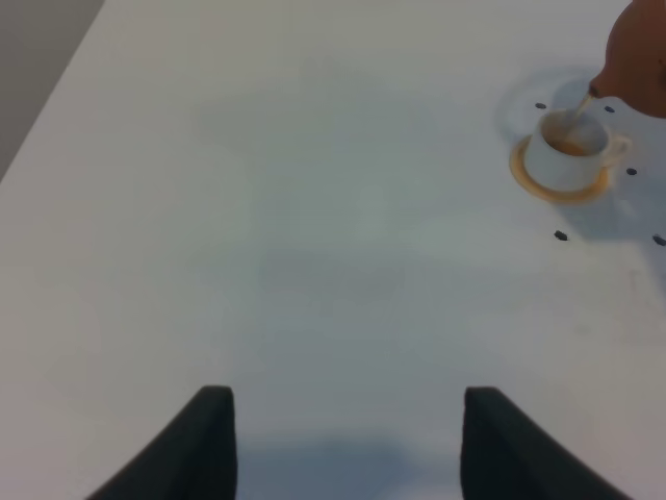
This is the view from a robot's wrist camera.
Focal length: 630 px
Q1. Please report the distance between the lens and the spot at pixel (594, 143). In inches, please. Format: JSON
A1. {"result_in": 17.4}

Q2. Could you estimate how far the spot at pixel (646, 432) is from the camera (inches)? Format: JSON
A2. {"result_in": 13.2}

Q3. Distance of the spot at pixel (90, 323) from the lens (inches)? Format: JSON
A3. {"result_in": 14.8}

